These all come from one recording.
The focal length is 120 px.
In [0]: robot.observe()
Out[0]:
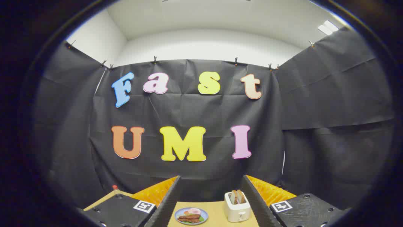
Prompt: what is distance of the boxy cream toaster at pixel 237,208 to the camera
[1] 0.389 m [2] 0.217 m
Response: [1]

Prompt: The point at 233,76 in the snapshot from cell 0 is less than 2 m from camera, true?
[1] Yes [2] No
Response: [1]

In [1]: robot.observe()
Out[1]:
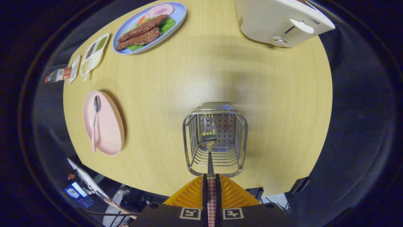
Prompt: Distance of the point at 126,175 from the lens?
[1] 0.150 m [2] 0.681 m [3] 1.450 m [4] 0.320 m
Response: [4]

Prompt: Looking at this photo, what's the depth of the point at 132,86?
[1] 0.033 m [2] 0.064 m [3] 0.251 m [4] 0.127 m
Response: [3]

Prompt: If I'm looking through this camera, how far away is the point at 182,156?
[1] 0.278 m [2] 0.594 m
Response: [1]

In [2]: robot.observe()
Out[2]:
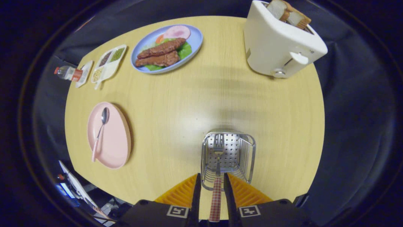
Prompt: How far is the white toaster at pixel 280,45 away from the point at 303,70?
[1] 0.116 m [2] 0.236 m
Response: [2]

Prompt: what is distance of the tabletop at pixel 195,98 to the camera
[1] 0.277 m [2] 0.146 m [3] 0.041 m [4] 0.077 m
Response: [1]

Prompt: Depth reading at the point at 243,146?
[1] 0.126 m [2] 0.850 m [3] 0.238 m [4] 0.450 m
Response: [3]

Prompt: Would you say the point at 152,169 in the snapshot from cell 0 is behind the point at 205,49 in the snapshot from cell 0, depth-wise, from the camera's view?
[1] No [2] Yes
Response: [1]

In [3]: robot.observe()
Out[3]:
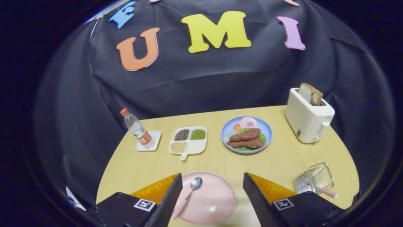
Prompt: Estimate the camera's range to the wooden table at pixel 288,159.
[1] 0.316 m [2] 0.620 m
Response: [1]

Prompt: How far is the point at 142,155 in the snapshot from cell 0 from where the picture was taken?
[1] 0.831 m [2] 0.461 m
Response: [1]

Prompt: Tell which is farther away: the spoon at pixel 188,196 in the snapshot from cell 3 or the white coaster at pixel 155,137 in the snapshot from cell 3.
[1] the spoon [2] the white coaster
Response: [2]

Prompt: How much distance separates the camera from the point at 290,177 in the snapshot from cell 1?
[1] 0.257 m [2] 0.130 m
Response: [1]

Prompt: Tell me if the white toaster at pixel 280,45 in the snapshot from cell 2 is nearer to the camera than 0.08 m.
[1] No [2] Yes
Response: [1]

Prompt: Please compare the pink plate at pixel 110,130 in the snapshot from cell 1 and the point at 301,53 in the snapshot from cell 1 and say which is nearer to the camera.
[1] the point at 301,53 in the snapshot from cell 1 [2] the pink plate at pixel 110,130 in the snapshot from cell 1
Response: [1]

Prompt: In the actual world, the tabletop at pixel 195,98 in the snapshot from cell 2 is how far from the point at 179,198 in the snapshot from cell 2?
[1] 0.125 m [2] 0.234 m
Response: [2]

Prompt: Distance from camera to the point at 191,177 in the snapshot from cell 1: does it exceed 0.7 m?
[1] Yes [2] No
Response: [2]

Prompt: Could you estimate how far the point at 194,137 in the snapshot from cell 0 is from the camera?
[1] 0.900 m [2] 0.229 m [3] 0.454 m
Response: [1]

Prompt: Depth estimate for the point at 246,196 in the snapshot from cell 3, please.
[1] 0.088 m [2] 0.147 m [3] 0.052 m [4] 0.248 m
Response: [4]

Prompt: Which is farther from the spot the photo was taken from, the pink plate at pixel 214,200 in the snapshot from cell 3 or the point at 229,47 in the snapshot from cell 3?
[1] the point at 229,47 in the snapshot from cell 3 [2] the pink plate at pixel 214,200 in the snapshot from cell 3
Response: [1]

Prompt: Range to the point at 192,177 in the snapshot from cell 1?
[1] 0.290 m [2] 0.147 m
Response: [1]

